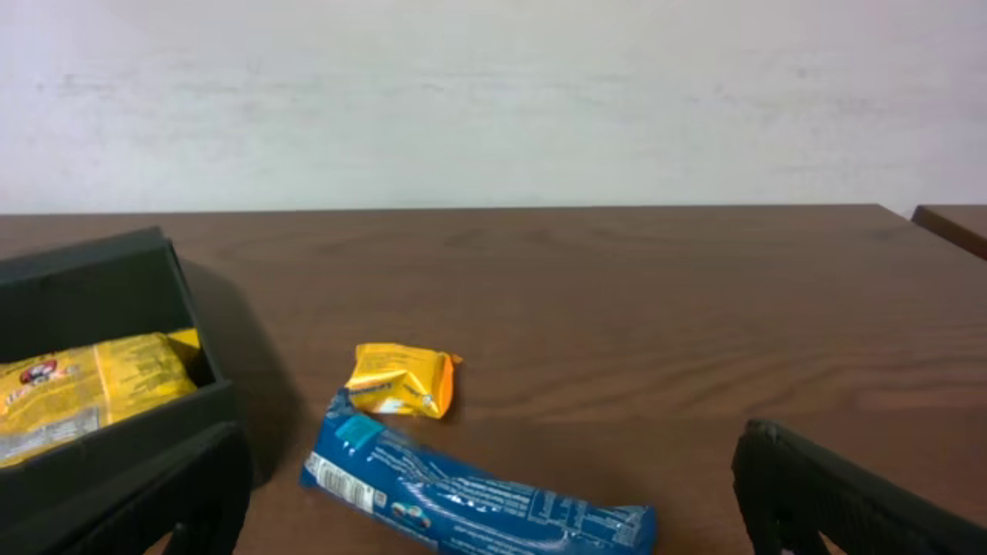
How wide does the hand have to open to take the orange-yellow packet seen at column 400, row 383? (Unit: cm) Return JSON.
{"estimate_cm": 4.4}

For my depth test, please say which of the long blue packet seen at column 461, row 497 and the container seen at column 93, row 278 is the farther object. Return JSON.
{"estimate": "container"}

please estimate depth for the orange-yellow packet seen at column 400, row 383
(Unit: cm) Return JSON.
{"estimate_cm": 30.8}

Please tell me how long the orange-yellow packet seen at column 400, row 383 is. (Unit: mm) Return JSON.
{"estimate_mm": 64}

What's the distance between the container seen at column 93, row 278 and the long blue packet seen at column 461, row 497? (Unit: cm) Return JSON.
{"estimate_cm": 28.5}

